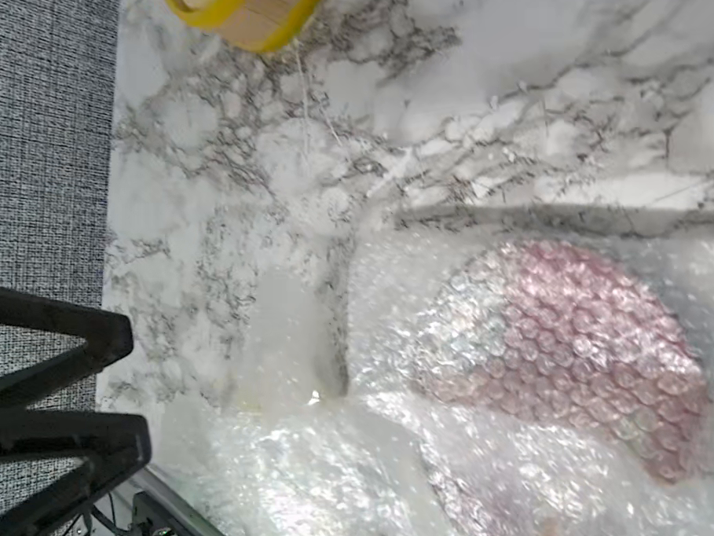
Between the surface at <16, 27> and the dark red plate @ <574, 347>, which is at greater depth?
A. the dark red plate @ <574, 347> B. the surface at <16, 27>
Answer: B.
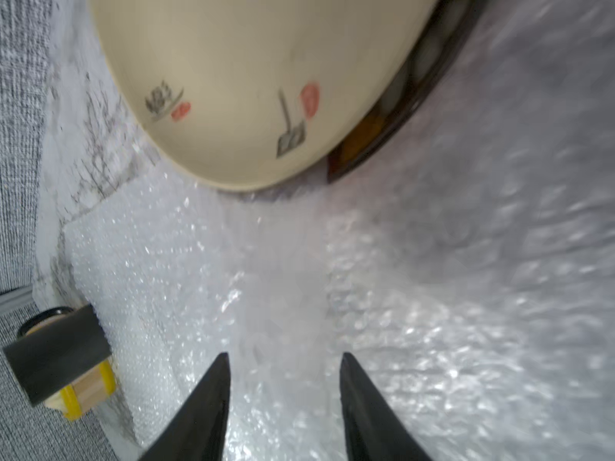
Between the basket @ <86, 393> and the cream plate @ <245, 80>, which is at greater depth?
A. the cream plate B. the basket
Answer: B.
